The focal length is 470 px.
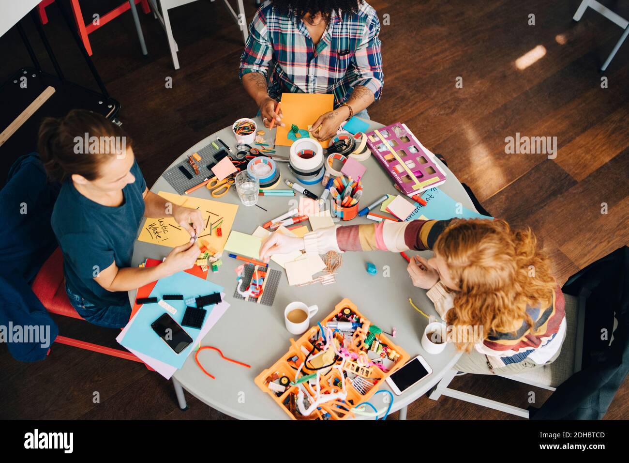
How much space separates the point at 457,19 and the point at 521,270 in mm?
2727

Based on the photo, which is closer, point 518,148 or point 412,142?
point 412,142

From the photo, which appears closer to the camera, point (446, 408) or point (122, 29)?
point (446, 408)

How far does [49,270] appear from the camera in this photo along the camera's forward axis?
1762 mm

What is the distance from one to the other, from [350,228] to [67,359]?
4.95ft

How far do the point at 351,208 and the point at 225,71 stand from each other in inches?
76.5

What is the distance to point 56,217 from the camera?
4.60ft

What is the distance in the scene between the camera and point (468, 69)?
320cm

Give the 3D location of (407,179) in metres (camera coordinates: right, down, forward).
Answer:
(0.33, -0.19, 1.71)

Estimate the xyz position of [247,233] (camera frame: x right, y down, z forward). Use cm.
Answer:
(-23, 1, 161)

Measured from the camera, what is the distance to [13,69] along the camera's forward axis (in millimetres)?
3076

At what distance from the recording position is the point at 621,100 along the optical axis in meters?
3.08

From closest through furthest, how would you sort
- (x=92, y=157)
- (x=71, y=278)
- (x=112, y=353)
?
(x=92, y=157) < (x=71, y=278) < (x=112, y=353)

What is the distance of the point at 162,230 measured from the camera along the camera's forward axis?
163 cm

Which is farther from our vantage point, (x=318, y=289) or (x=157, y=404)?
(x=157, y=404)

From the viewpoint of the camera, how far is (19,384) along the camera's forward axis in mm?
2098

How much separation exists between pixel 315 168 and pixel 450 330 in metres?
0.70

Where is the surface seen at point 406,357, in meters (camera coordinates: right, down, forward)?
(0.27, 0.36, 1.38)

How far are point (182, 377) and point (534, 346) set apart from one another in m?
1.06

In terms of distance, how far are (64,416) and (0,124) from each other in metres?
1.44

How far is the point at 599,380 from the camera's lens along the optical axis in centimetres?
134

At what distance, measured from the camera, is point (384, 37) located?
334 cm

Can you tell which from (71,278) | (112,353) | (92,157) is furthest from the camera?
(112,353)
